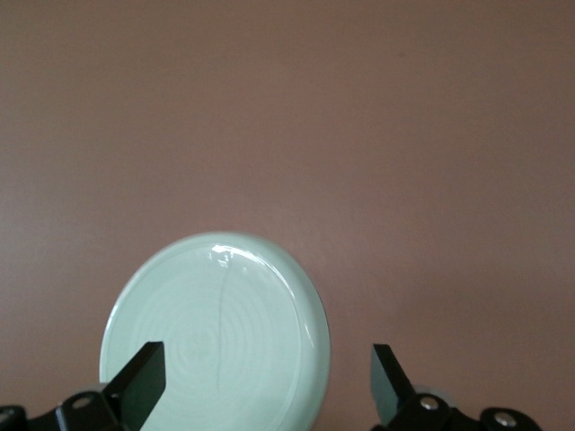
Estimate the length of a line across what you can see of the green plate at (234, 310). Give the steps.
Physical span ~ 17.5 cm
Opposite edges: (105, 331), (328, 331)
Apparent span = 328 - 105 = 223 px
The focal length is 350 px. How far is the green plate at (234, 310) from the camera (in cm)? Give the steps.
Distance = focal length * physical span / apparent span = 350 * 17.5 / 223 = 27.5 cm
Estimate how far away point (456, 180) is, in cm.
26.0
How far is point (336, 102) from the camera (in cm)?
30.8
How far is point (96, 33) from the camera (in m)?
0.43
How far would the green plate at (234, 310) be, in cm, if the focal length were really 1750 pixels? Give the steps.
Distance = focal length * physical span / apparent span = 1750 * 17.5 / 223 = 137.3 cm
